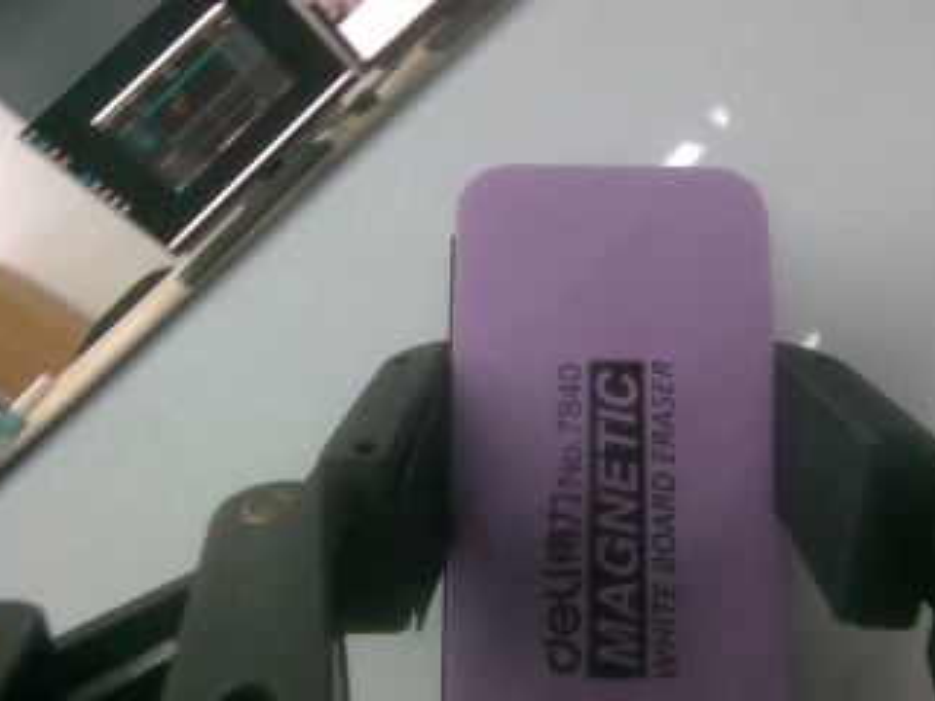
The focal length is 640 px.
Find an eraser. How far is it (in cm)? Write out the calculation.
Position in the image: (617, 559)
Endpoints: (454, 433), (769, 433)
Apparent size = 769 - 454 = 315 px
True size ≈ 4.5 cm
Depth = focal length × true size / apparent size = 640 × 4.5 / 315 = 9.1 cm
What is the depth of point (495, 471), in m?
0.091
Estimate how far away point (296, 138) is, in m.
1.592
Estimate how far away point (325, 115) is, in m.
1.597
